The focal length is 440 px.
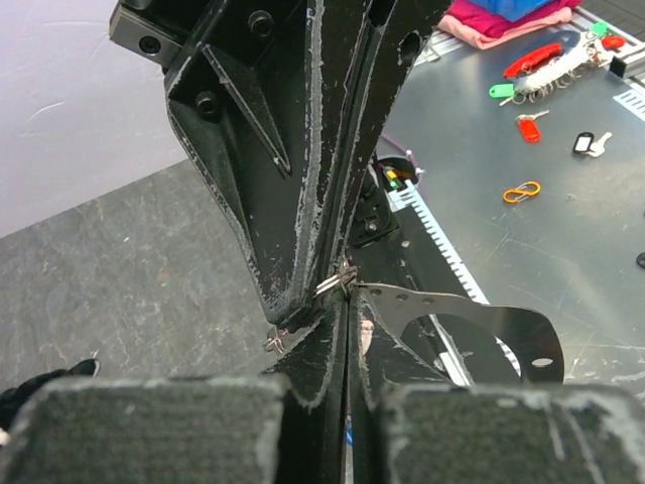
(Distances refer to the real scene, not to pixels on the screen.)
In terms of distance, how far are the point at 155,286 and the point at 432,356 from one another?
42.0 centimetres

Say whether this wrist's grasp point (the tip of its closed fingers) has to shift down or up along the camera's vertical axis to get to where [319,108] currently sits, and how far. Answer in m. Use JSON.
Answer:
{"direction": "up", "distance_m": 0.050}

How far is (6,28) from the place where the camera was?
66.7 cm

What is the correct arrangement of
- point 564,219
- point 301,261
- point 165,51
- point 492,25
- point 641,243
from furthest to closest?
1. point 492,25
2. point 564,219
3. point 641,243
4. point 165,51
5. point 301,261

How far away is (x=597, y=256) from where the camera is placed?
19.21 inches

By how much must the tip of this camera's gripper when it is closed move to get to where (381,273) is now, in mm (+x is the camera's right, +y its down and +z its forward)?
(68, 22, 413)

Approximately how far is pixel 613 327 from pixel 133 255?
0.68 meters

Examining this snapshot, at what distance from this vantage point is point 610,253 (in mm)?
485

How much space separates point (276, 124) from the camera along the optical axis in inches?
4.72

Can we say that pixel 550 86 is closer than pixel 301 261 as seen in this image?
No

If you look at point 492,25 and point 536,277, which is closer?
point 536,277

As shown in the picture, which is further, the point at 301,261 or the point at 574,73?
the point at 574,73

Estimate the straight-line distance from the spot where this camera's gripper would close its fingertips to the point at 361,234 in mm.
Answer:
456

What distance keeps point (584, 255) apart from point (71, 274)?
76.0 centimetres

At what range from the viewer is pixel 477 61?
78.1cm

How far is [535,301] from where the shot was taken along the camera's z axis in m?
0.48

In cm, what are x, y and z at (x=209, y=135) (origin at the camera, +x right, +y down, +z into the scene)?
(-3.5, -3.3, 13.7)

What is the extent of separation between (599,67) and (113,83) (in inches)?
31.80

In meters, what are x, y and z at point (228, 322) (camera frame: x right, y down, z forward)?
(-0.124, 0.106, 0.588)

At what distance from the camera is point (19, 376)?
636mm

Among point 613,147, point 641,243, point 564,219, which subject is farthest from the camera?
point 613,147

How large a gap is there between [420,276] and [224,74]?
0.45m

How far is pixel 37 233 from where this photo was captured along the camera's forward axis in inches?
32.86

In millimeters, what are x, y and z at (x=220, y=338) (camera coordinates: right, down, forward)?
(-132, 125, 578)

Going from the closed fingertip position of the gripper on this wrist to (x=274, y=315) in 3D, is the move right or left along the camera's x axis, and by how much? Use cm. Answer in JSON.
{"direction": "left", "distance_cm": 2.1}

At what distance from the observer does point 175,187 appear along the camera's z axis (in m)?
0.80

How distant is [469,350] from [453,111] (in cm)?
42.2
